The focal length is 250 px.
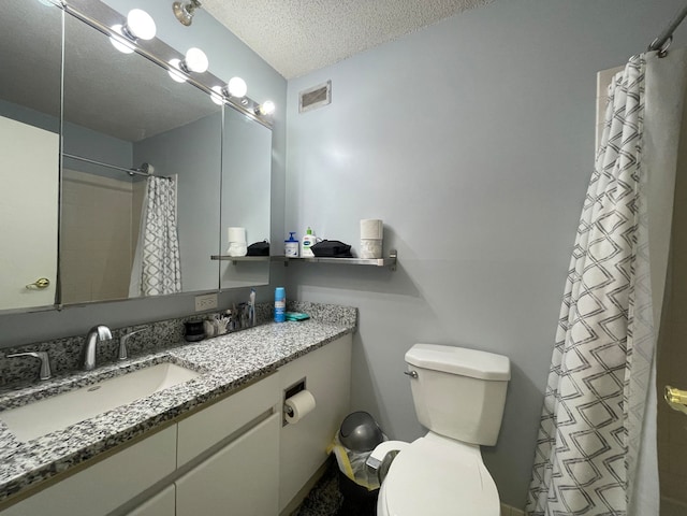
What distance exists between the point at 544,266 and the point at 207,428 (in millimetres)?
1429

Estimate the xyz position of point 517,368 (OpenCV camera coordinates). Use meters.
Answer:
(0.79, 0.50, 1.16)

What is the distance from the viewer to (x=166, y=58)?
114 centimetres

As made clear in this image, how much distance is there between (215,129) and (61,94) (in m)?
0.57

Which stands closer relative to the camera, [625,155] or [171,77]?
[625,155]

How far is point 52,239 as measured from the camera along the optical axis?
0.86 meters

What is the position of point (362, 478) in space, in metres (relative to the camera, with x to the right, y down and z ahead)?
(0.09, 1.05, 1.21)

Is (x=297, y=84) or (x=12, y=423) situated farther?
(x=297, y=84)

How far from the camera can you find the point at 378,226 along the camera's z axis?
1.38 metres

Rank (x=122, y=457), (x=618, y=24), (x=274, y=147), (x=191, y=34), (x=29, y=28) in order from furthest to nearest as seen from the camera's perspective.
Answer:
1. (x=274, y=147)
2. (x=191, y=34)
3. (x=618, y=24)
4. (x=29, y=28)
5. (x=122, y=457)

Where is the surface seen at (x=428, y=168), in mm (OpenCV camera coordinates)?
(451, -474, 1346)

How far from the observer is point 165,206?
117 cm

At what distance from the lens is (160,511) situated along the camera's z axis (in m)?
0.67

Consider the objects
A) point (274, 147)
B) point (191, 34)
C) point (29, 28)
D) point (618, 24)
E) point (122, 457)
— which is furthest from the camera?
point (274, 147)

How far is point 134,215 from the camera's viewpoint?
106 centimetres

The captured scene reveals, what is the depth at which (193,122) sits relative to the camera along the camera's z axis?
127 cm

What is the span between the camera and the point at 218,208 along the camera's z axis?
138 cm

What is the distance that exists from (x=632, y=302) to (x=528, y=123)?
82cm

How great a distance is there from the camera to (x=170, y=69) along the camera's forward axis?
3.81 feet

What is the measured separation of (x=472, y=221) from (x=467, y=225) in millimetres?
28

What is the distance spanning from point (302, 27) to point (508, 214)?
144 cm

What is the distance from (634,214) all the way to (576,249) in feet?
0.66

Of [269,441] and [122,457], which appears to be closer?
[122,457]
